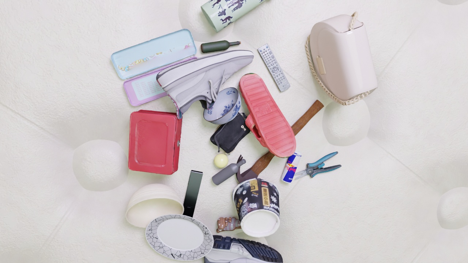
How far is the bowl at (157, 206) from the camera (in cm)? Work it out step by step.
Opposite edges: (125, 217), (179, 197)
True size across the view ≈ 15.5 cm
Apparent size = √((179 − 125)² + (217 − 197)²) = 58 px
Focal length ≈ 340 px
Distance = focal length × true size / apparent size = 340 × 15.5 / 58 = 90.9 cm
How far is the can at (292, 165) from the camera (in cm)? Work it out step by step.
Opposite edges: (296, 152), (285, 182)
True size across the view ≈ 9.3 cm
Apparent size = √((296 − 285)² + (182 − 152)²) = 32 px
Distance = focal length × true size / apparent size = 340 × 9.3 / 32 = 98.8 cm
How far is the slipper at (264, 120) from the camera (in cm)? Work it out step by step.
Opposite edges: (240, 77), (288, 156)
True size across the view ≈ 24.9 cm
Apparent size = √((288 − 240)² + (156 − 77)²) = 92 px
Distance = focal length × true size / apparent size = 340 × 24.9 / 92 = 92.0 cm
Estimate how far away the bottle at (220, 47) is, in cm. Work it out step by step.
Opposite edges: (200, 48), (240, 43)
True size across the view ≈ 10.6 cm
Apparent size = √((240 − 200)² + (48 − 43)²) = 40 px
Distance = focal length × true size / apparent size = 340 × 10.6 / 40 = 90.1 cm
